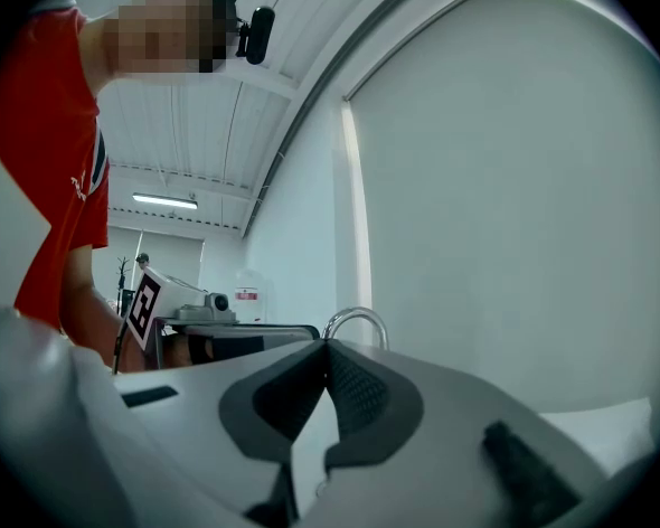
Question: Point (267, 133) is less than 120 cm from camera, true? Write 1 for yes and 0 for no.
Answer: 0

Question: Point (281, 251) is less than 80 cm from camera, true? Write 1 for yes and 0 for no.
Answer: 0

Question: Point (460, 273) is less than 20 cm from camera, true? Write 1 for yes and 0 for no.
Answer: 0

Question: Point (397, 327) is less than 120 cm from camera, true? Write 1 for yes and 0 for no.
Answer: 1

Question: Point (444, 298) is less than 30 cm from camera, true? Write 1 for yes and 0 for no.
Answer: 0

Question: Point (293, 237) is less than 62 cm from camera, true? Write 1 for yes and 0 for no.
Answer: 0

